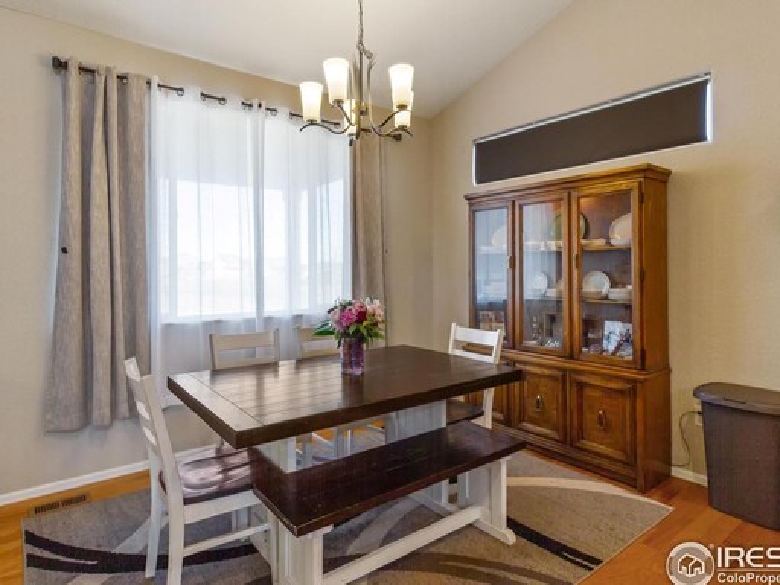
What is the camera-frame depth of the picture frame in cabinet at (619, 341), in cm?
280.7
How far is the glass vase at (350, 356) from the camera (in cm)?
225.6
